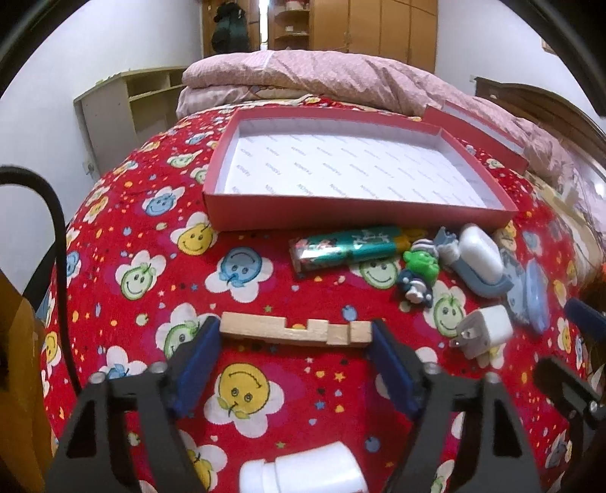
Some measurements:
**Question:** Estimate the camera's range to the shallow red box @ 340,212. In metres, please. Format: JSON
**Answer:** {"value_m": 0.139}

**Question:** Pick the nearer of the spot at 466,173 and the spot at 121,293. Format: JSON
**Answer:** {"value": "spot at 121,293"}

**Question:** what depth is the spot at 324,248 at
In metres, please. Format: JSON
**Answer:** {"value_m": 0.137}

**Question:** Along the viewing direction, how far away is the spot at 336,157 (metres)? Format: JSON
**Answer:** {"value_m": 0.215}

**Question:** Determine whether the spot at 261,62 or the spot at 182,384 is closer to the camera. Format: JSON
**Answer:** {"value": "spot at 182,384"}

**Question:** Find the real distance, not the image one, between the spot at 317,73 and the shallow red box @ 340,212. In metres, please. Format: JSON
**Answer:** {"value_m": 0.728}

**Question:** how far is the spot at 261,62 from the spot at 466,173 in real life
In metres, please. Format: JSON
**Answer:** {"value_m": 0.733}

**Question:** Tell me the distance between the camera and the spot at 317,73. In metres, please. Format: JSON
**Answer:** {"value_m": 0.578}

